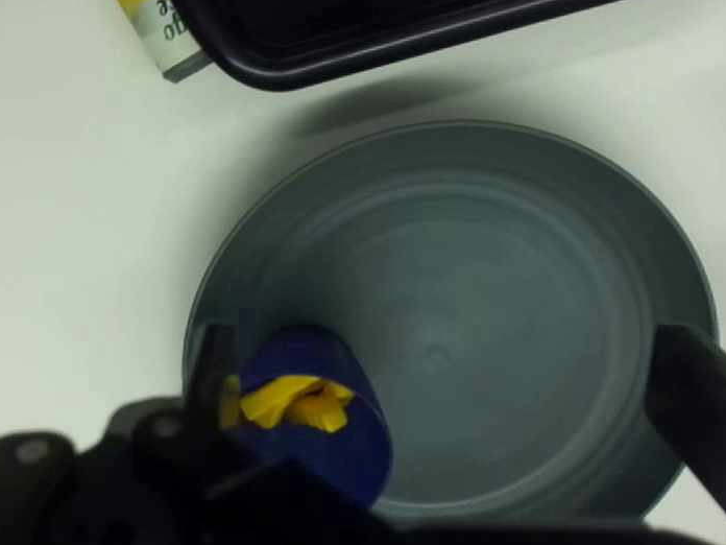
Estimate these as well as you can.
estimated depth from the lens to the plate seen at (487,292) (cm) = 38.8
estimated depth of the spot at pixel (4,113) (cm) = 34.4
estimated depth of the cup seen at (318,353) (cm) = 34.5
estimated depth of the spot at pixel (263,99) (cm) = 35.1
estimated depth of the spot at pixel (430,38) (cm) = 32.4
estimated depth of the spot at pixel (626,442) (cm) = 40.7
